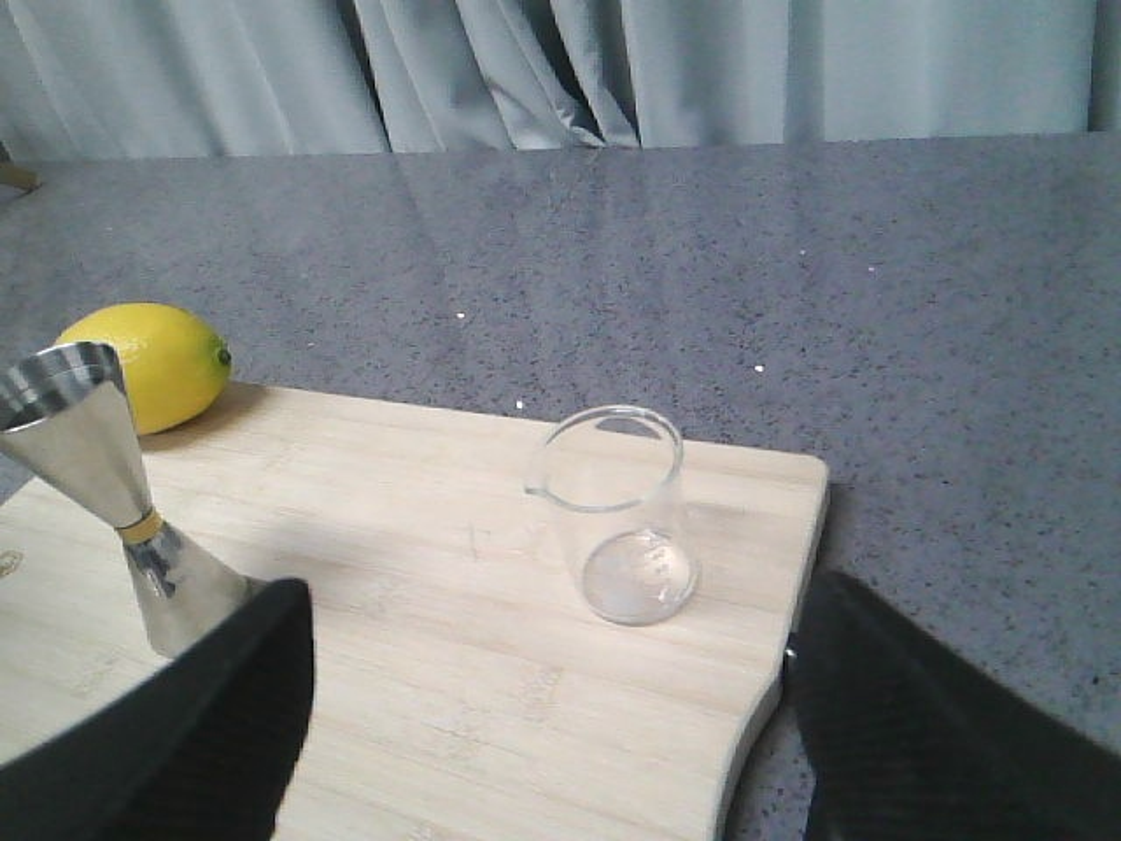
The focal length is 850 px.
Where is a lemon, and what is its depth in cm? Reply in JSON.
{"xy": [172, 354], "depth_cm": 40.6}
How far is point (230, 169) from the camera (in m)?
0.799
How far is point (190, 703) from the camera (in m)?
0.082
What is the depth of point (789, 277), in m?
0.477
